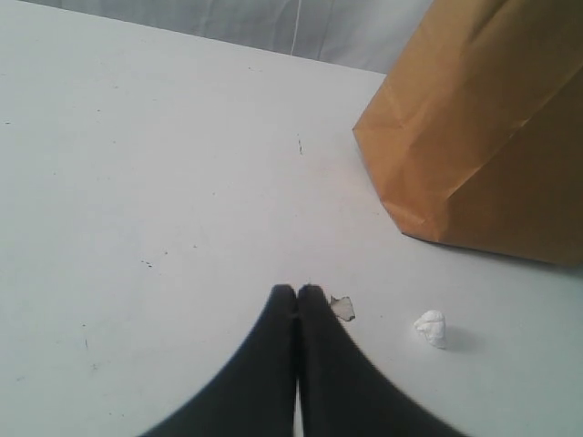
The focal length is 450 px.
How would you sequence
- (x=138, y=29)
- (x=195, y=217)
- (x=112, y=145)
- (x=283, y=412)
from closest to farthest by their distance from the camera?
(x=283, y=412)
(x=195, y=217)
(x=112, y=145)
(x=138, y=29)

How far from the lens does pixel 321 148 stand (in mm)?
495

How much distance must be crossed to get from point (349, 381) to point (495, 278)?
35.6 cm

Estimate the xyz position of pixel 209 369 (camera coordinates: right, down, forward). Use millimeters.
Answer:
(-47, 98, 258)

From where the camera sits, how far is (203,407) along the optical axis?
0.066 meters

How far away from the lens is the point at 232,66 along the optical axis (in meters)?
0.622

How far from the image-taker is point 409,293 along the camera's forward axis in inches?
13.61

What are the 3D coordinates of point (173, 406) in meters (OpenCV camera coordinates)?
(-0.061, 0.109, 0.237)

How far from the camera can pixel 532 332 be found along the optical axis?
13.55 inches

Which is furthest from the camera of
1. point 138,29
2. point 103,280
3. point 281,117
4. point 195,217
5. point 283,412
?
point 138,29

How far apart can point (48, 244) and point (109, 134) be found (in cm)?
15.0

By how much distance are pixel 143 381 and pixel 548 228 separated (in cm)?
33.6

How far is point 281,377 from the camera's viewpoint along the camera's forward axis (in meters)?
0.075

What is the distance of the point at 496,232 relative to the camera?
38.6 cm

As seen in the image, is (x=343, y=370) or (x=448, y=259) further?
(x=448, y=259)

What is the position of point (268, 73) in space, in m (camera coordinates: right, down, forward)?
(-0.032, -0.176, 0.634)

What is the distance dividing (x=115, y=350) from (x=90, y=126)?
0.811 feet

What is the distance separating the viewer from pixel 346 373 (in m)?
0.076

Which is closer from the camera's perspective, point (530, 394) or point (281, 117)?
point (530, 394)

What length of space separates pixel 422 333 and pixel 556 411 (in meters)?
0.094

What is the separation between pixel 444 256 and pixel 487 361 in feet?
0.336

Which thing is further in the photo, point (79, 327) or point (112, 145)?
point (112, 145)

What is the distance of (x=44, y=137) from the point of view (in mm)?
396
